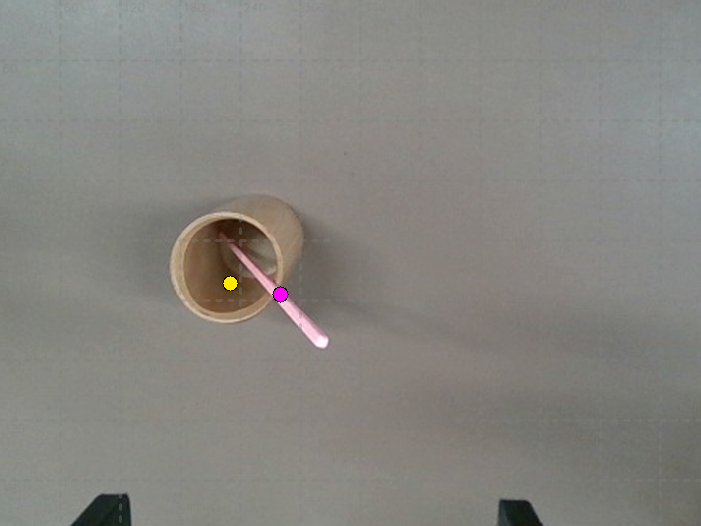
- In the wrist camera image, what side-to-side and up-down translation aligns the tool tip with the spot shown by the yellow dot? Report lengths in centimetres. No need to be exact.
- 10 cm left; 2 cm up
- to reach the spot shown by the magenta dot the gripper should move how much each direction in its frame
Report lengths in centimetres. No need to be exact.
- 4 cm left; 2 cm up; 26 cm forward
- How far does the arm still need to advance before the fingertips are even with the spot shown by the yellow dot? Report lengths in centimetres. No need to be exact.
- roughly 37 cm
